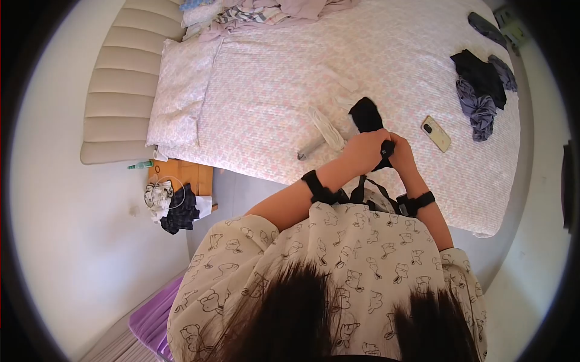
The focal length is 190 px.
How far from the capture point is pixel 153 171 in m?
1.09

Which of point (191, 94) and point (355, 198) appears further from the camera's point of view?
point (191, 94)

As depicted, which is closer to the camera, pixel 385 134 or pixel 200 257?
pixel 200 257

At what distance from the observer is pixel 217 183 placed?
4.938 feet

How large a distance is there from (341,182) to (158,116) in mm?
1060

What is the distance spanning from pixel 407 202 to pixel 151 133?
1.23 metres

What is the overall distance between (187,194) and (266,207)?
998 millimetres

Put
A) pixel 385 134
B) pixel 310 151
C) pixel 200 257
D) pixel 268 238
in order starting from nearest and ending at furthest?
pixel 200 257 < pixel 268 238 < pixel 385 134 < pixel 310 151

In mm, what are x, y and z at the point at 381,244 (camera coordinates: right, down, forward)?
(132, 85, 245)

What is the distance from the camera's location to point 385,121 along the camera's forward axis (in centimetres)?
64.7

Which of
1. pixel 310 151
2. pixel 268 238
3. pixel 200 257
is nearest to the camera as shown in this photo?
pixel 200 257

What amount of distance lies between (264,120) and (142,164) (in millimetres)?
1000

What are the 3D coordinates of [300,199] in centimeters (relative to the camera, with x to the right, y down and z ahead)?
(1.3, 2.1, 30.8)

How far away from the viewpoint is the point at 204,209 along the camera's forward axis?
1.31 m

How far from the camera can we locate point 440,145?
0.59 metres

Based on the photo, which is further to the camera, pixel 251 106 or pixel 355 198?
pixel 251 106

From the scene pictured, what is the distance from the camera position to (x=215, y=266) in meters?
0.18

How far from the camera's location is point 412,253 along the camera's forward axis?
0.20 m

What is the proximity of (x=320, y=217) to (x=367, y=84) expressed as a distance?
64.9cm

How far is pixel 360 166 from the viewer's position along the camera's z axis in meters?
0.30

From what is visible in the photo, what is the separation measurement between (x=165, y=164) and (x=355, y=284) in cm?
129.5

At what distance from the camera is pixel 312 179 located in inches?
12.20

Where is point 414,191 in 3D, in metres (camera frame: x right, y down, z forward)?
(0.243, 0.009, 0.313)
